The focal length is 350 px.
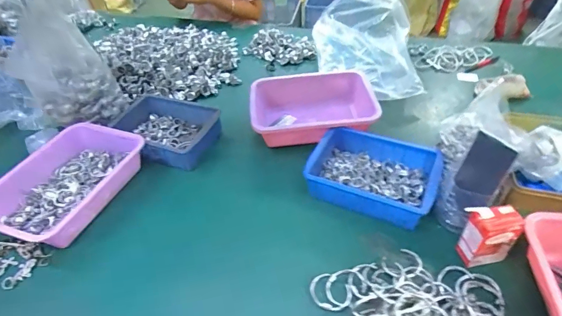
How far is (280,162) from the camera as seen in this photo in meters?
0.839

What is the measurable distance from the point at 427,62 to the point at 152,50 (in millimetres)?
861

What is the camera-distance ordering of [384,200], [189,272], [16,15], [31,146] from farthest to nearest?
[16,15] → [31,146] → [189,272] → [384,200]

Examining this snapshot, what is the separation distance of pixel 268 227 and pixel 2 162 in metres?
0.758

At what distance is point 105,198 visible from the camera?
726mm

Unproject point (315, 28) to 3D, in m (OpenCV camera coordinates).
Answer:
(0.121, -0.457, 1.224)

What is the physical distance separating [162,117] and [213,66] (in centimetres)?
27.1

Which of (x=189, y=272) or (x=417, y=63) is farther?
(x=417, y=63)

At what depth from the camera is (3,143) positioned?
94.2cm

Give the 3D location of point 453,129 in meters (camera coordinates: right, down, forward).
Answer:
(0.355, -0.058, 0.715)

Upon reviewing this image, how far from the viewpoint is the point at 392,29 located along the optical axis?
1028 mm

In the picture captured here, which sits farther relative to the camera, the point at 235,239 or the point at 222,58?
the point at 222,58

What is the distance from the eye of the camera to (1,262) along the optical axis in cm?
66.0

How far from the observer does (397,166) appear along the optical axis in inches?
29.83

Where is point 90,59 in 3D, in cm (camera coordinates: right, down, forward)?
(-48.5, -25.1, 88.3)

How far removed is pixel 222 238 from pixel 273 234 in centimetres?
11.0

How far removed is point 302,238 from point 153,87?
2.137 ft

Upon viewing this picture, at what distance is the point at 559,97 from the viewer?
1.037 m

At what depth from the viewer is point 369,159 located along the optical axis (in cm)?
78.5

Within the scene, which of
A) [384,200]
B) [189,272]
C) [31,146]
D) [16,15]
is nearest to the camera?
[384,200]

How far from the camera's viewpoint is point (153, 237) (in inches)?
28.84

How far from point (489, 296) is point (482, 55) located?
2.579 feet

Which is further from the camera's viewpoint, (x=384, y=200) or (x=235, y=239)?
(x=235, y=239)
